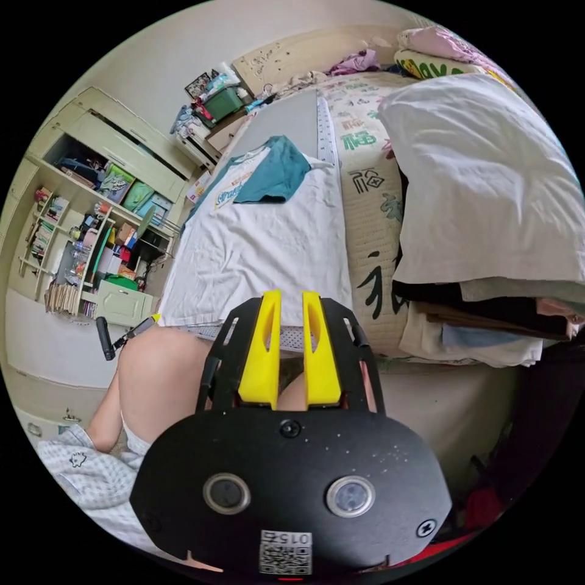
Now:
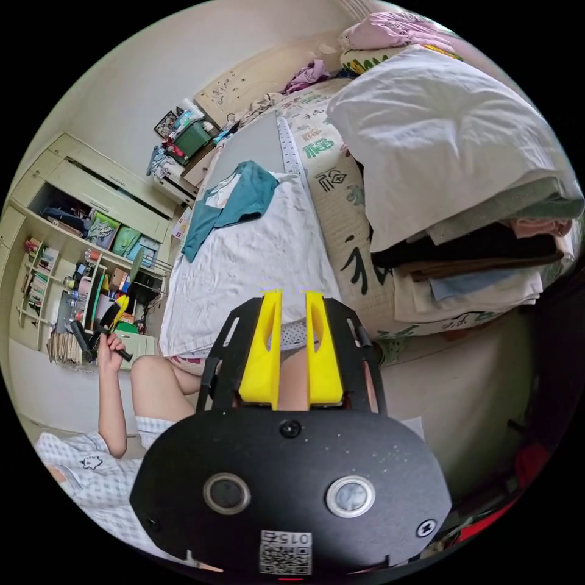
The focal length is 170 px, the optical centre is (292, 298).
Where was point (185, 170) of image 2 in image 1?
[210, 133]
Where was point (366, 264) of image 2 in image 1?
[385, 287]
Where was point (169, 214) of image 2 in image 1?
[186, 174]
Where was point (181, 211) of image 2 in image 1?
[200, 174]
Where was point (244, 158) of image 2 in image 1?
[277, 132]
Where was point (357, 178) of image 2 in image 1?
[395, 187]
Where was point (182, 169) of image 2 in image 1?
[207, 132]
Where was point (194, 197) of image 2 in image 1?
[215, 161]
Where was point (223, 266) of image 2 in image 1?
[236, 245]
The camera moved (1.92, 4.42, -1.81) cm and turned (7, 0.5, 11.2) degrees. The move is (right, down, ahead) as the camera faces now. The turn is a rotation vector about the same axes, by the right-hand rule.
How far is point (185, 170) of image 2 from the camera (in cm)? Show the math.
In image 1: (210, 133)
Lens distortion: too large to triangulate
Depth ≈ 151.2 cm
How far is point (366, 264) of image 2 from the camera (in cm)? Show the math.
In image 1: (385, 287)
Lens distortion: too large to triangulate
Depth ≈ 27.7 cm
